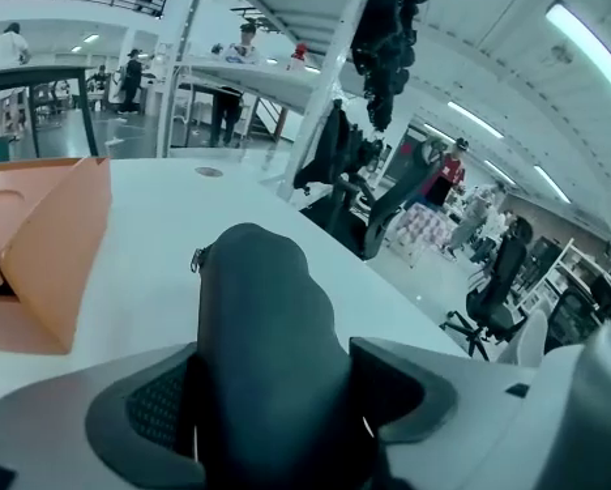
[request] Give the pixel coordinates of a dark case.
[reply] [269, 369]
